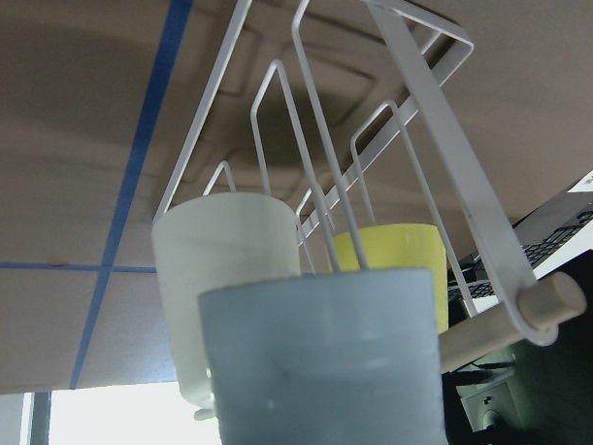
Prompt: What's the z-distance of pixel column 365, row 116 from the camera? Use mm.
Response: Roughly 297 mm.

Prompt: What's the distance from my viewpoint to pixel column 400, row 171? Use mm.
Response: Close to 365 mm.

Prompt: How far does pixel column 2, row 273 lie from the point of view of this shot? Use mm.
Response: Around 377 mm.

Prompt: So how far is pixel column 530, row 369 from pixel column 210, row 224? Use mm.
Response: It's about 568 mm.

